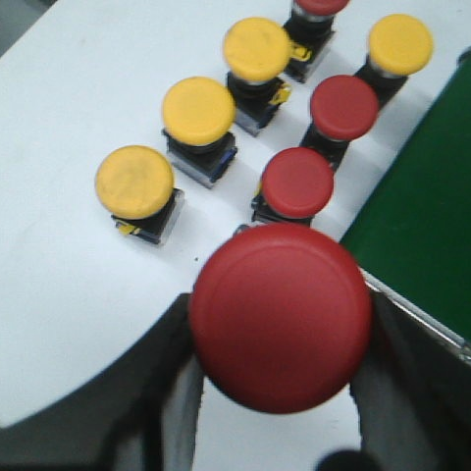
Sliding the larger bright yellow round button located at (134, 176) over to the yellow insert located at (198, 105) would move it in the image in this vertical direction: up.
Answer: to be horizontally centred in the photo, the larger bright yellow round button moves right.
